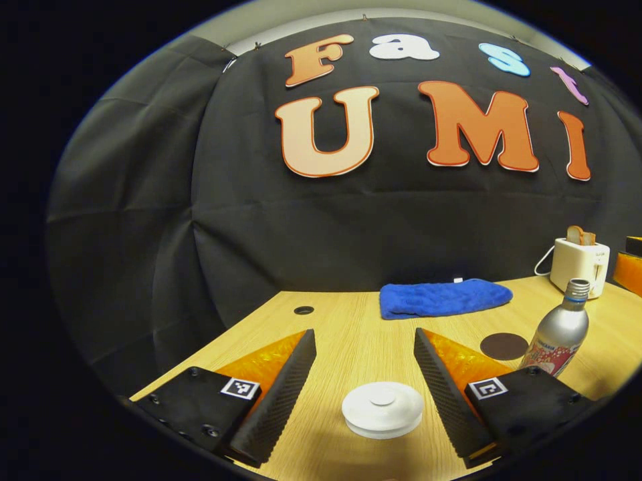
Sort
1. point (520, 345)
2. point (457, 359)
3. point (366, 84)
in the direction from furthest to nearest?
point (366, 84) → point (520, 345) → point (457, 359)

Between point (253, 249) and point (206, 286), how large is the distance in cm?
26.5

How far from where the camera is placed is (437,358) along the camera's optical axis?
3.48 inches

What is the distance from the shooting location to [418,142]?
457 millimetres

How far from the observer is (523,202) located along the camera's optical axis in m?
0.384

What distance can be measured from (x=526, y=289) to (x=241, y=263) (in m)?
0.909

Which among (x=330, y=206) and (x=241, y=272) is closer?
(x=330, y=206)

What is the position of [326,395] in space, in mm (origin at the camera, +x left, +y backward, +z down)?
(7, -229, 251)

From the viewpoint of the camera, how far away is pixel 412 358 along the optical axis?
28.5cm

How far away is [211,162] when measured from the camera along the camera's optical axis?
2.102 feet

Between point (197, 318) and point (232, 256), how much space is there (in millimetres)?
291

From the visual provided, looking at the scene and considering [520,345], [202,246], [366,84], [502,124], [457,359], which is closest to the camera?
[457,359]

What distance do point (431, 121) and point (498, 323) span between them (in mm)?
594

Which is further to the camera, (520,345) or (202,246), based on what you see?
(202,246)

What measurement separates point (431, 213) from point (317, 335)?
1.451 ft

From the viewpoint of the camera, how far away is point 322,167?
569mm

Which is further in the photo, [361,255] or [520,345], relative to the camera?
[361,255]

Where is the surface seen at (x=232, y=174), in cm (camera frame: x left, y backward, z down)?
(30.9, -64.6, -24.8)

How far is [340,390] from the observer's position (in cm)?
23.6

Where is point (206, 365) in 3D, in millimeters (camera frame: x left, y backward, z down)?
(230, -285, 256)

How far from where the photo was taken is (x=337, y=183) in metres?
0.566

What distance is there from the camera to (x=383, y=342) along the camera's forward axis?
1.178 ft

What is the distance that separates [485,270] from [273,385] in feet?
2.105
